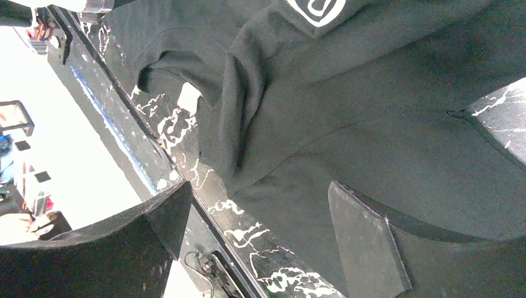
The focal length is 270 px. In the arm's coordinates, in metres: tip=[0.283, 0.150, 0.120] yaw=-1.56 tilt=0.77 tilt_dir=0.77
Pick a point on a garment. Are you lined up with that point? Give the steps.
Garment: pixel (329, 95)
Spot straight below the gripper: (326, 139)
Error right in the picture: about 0.001 m
Error up in the picture: about 0.038 m
Picture right, in the arm's axes = (cos(yaw), sin(yaw)) = (cos(-1.56), sin(-1.56)) = (0.011, -1.000)
Picture up, in the arm's axes = (-sin(yaw), cos(yaw)) = (1.000, 0.011)
Move = error right * picture right + error up * picture up = 0.001 * (0.011, -1.000) + 0.038 * (1.000, 0.011) = (0.038, -0.001) m
Target = tip + move = (0.283, 0.150) + (0.038, -0.001) = (0.321, 0.149) m
Distance to move = sqrt(0.038^2 + (-0.001)^2) = 0.038 m
Lined up (within 0.02 m)? 0.038 >= 0.02, so no
